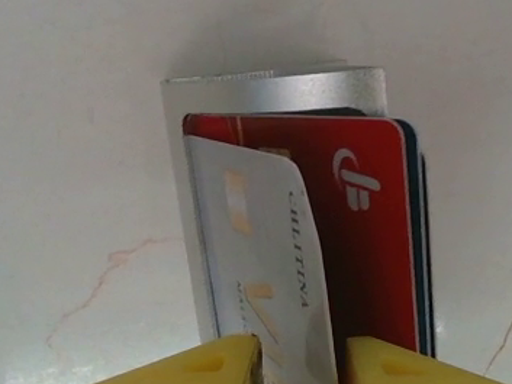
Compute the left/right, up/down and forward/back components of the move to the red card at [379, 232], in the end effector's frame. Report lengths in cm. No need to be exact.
Right by 1 cm, up by 2 cm and forward by 1 cm.
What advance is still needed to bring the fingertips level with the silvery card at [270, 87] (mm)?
29 mm.
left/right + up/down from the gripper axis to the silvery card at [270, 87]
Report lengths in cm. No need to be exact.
Left by 1 cm and up by 4 cm.
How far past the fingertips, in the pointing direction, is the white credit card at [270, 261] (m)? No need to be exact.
0.01 m.
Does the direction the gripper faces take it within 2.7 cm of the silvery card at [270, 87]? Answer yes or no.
No.
